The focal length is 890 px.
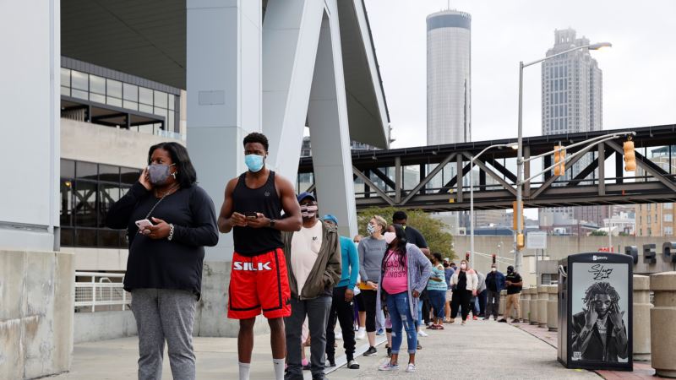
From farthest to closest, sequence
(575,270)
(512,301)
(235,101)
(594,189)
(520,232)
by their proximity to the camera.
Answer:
(594,189), (520,232), (512,301), (235,101), (575,270)

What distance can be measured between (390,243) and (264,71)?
823 cm

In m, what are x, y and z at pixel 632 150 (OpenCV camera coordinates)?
(9.17, -1.22, 27.66)

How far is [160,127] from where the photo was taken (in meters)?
58.0

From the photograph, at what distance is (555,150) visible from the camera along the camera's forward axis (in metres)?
30.0

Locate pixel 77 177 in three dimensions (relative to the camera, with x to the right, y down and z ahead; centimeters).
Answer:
(-1164, -55, 3966)

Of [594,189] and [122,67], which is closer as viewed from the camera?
[122,67]

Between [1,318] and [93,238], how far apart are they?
34883 mm

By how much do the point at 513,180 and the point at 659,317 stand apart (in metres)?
53.8

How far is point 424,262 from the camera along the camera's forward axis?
10594mm

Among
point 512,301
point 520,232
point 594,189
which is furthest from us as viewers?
point 594,189

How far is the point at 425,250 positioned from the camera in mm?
12664

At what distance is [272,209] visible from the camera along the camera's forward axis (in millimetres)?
7051

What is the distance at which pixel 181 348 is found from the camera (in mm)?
5586

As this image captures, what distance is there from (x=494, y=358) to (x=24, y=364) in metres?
6.51

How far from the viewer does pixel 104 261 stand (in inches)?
1636

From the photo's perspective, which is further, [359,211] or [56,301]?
[359,211]

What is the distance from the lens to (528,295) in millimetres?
27438

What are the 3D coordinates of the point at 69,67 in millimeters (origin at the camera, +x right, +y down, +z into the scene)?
(-15279, -7002, 50594)

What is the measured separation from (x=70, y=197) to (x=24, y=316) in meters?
33.1

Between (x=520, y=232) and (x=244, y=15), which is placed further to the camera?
(x=520, y=232)

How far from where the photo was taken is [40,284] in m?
8.34

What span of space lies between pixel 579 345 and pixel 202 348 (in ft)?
15.8
